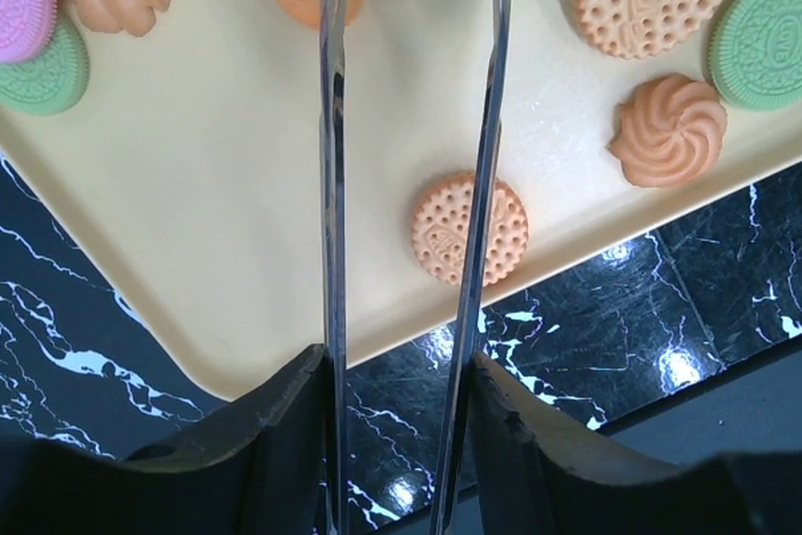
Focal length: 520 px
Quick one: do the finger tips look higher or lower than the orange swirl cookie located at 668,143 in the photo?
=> Lower.
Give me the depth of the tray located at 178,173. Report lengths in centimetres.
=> 21.7 cm.
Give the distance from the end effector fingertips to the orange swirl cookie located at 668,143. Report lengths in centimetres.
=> 12.9 cm.
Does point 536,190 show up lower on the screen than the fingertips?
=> No.
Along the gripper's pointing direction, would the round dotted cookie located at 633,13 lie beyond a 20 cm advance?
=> No.
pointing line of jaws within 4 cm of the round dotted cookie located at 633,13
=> No.
